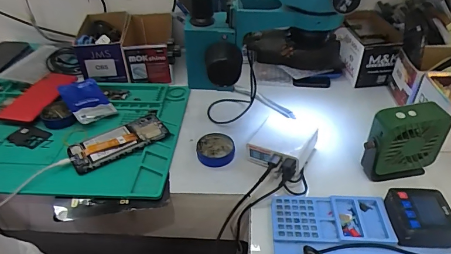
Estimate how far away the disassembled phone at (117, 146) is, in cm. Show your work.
Opposite edges: (71, 162), (162, 121)
True size parallel to the image plane: about 17.1 cm
Apparent size = sqrt((162 - 71)^2 + (162 - 121)^2) = 100 px
Focal length: about 340 px
Depth = focal length * true size / apparent size = 340 * 17.1 / 100 = 58.1 cm
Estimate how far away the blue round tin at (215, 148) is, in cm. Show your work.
Opposite edges: (196, 150), (235, 150)
True size parallel to the image plane: about 6.4 cm
Apparent size = 235 - 196 = 39 px
Depth = focal length * true size / apparent size = 340 * 6.4 / 39 = 55.8 cm
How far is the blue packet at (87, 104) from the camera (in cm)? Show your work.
Opposite edges: (57, 88), (117, 113)
True size parallel to the image plane: about 12.7 cm
Apparent size = sqrt((117 - 57)^2 + (113 - 88)^2) = 65 px
Depth = focal length * true size / apparent size = 340 * 12.7 / 65 = 66.4 cm
